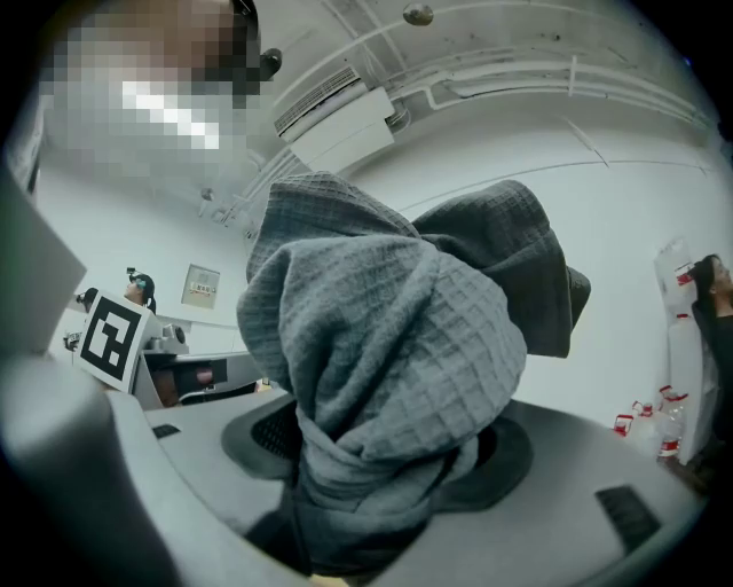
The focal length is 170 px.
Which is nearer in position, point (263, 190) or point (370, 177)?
point (370, 177)

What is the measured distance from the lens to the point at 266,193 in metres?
1.979

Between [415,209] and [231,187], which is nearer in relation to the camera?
[415,209]

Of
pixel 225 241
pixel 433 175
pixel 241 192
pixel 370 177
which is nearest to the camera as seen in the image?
pixel 433 175

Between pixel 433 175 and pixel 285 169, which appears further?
pixel 285 169

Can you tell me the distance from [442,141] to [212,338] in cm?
360.2

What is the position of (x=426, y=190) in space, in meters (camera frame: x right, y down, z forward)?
(0.477, -0.855, 1.276)

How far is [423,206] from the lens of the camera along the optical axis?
4.106 feet

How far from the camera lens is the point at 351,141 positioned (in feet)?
4.345

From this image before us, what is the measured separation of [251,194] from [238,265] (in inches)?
44.80

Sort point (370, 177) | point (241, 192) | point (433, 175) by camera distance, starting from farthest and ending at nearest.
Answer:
point (241, 192) → point (370, 177) → point (433, 175)

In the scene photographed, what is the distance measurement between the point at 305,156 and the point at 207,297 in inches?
86.00

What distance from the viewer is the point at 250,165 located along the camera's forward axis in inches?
64.59

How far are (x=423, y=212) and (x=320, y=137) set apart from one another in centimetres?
119.7

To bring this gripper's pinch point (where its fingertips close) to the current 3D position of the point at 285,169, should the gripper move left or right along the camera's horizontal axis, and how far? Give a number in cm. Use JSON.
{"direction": "left", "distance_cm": 101.0}

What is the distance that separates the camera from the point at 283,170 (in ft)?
5.671

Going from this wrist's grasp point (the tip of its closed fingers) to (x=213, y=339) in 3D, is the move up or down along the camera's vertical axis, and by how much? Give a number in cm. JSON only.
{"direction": "down", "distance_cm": 57.7}

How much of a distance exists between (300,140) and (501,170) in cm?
174.7

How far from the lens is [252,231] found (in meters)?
2.573

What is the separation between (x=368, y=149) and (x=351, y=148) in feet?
0.555

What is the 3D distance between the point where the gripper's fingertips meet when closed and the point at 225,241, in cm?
322.0

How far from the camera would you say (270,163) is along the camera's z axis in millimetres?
1591

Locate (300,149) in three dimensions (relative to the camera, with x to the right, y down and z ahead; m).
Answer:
(-0.663, -1.394, 1.324)

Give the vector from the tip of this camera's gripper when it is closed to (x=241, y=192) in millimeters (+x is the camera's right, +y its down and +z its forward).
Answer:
(-1823, -1507, 1822)

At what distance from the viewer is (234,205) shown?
200.4 centimetres

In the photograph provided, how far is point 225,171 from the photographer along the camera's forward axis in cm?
156.8

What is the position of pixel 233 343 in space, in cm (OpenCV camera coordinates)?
(-198.0, 72.3, 208.7)
